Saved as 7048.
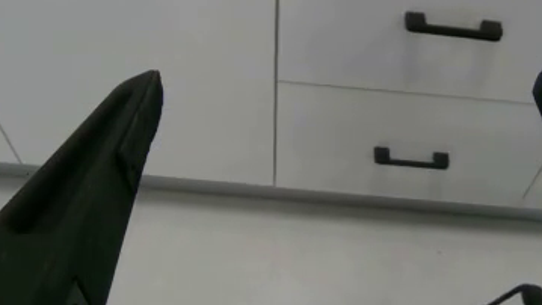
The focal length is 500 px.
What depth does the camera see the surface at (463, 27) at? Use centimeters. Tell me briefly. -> Maybe 47.5 centimeters.
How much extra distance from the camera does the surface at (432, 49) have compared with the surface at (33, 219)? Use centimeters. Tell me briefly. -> Roughly 42.6 centimeters.
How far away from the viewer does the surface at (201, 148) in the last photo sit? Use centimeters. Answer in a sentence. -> I'd estimate 66.9 centimeters.
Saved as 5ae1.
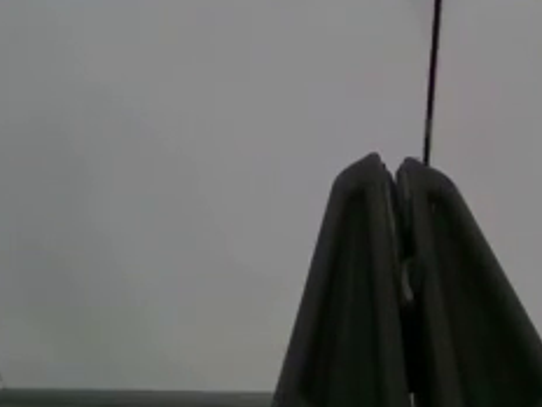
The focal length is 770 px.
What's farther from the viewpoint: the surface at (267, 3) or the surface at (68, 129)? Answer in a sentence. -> The surface at (68, 129) is further.
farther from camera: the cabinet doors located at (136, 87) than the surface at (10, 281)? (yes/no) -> No
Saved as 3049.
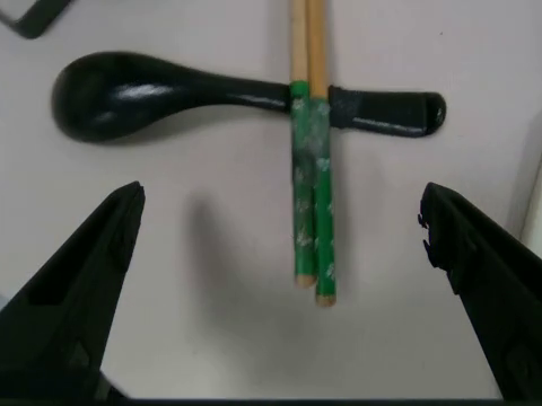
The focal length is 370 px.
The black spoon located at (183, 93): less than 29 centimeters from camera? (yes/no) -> Yes
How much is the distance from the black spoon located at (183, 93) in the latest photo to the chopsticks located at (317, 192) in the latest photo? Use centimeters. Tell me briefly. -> Around 6.2 centimeters, point to point.
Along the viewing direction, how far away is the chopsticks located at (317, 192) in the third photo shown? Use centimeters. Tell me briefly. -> Around 12.3 centimeters.
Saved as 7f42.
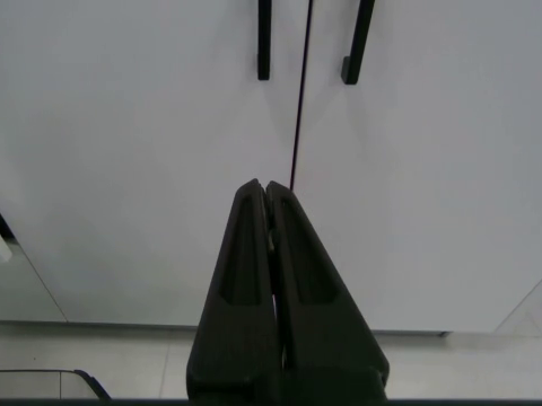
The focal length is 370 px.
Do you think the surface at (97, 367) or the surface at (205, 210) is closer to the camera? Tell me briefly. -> The surface at (205, 210), by the look of it.
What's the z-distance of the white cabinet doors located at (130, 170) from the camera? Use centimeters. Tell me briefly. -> About 39.8 centimeters from the camera.
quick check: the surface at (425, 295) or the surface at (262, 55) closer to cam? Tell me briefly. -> The surface at (262, 55).
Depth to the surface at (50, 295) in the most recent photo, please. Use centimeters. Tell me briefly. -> 56.9 centimeters.
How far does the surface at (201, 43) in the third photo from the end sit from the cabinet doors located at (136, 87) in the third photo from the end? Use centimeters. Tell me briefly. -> Roughly 5.5 centimeters.
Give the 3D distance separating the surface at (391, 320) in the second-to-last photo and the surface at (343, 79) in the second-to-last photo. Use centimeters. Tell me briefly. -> About 9.4 centimeters apart.
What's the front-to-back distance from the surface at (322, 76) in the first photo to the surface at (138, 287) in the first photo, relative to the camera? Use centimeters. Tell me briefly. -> Close to 16.7 centimeters.
